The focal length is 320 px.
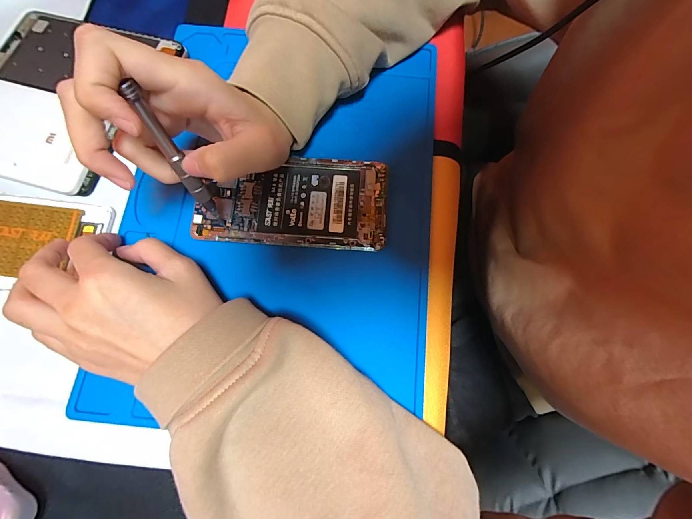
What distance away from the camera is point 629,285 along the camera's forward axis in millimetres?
237

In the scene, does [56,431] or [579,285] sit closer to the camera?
[56,431]

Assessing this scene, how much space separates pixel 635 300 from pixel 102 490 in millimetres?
377

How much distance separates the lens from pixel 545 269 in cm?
32.0

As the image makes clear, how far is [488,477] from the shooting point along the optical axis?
0.430 m

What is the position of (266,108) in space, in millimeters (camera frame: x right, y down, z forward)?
(-51, -96, 205)

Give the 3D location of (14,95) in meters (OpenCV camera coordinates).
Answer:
(-0.267, -0.132, 0.259)

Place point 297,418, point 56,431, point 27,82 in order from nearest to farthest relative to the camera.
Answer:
1. point 297,418
2. point 56,431
3. point 27,82

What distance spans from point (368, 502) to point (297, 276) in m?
0.137

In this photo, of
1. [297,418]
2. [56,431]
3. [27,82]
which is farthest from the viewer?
[27,82]

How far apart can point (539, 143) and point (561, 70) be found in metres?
0.071

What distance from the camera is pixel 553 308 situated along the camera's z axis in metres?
0.299

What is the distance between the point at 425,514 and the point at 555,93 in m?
0.341

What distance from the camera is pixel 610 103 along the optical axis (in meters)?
0.229

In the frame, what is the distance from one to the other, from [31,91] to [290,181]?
22.3cm

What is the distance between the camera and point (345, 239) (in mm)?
232

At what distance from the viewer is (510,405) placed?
1.407 feet

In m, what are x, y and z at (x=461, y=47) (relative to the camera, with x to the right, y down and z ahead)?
(0.105, -0.192, 0.291)

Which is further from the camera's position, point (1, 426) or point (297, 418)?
point (1, 426)

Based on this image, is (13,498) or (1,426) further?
(1,426)

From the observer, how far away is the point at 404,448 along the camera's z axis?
7.00 inches

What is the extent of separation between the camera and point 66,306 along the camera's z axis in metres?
0.163

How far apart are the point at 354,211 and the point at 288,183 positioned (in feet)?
0.180
